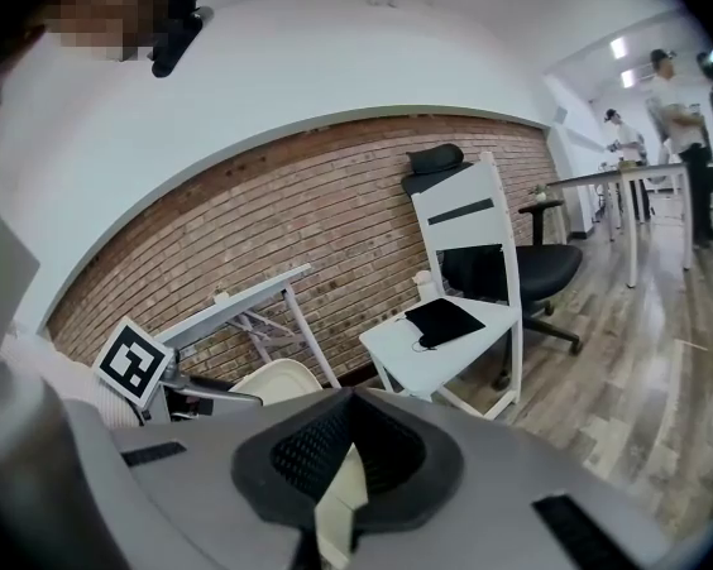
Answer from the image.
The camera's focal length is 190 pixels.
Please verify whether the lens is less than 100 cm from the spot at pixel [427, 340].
yes
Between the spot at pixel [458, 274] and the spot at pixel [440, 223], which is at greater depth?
I'd go with the spot at pixel [458, 274].
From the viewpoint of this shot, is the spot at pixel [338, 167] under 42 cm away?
no
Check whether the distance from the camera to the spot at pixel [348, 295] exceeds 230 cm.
no
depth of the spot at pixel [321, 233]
It's 94.7 cm away.
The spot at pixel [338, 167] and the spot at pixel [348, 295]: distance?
Around 68.6 cm, point to point.
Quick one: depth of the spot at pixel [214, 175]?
I'd say 78.9 cm.
